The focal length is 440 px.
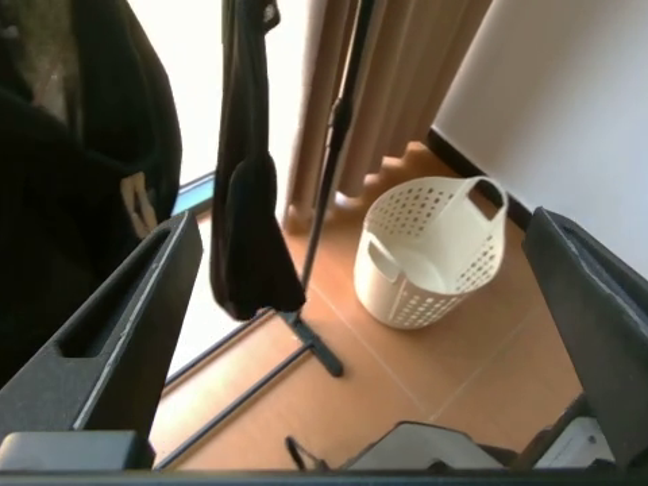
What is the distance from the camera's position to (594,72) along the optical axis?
4.282 feet

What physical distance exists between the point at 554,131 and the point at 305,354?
1.118 metres

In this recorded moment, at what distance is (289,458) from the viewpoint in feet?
3.733

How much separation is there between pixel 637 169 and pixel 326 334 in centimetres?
109.3

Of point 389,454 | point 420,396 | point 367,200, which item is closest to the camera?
point 389,454

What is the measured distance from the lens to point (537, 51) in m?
1.409

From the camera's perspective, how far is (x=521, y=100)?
4.982ft

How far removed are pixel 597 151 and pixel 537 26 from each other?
447 mm

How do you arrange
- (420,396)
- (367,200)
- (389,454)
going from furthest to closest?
(367,200) > (420,396) > (389,454)

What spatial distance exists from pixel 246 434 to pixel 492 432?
2.317 feet

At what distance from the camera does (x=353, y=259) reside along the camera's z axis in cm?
153.5

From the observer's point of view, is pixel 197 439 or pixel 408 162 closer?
pixel 197 439

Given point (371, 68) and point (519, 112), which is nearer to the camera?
point (371, 68)

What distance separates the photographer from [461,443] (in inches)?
38.58

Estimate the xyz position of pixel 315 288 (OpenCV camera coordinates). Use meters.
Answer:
(-0.028, 0.149, 1.440)

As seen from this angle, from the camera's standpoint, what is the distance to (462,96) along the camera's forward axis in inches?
66.64

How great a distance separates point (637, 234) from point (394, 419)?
1003 mm

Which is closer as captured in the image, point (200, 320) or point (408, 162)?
point (200, 320)

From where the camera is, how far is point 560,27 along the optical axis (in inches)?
52.28

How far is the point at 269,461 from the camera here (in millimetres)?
1131

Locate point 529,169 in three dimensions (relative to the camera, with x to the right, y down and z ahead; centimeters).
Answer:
(76.8, -27.4, 161.2)

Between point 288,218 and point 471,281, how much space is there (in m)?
0.635

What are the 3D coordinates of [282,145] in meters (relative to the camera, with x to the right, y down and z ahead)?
(-0.118, -0.282, 1.271)
